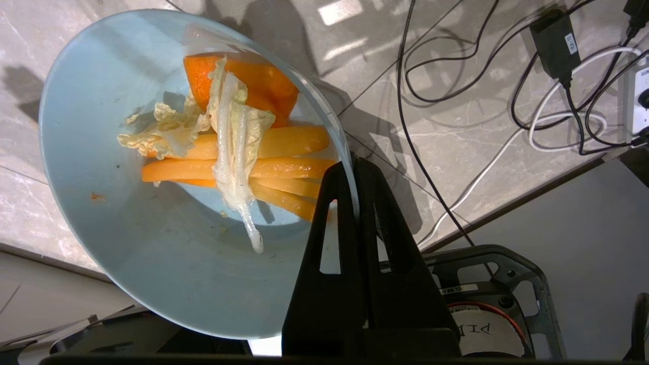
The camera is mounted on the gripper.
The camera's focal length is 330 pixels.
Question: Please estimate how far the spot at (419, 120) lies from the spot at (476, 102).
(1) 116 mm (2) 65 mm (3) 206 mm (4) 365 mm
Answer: 1

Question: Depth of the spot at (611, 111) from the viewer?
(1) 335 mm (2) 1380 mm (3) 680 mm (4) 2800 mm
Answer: 3

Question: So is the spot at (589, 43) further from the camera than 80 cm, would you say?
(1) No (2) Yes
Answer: 1

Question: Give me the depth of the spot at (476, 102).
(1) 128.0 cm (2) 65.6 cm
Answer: 2

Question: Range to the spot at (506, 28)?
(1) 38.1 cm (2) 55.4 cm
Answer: 2

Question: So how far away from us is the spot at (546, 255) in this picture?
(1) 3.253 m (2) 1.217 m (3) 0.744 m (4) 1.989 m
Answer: 3

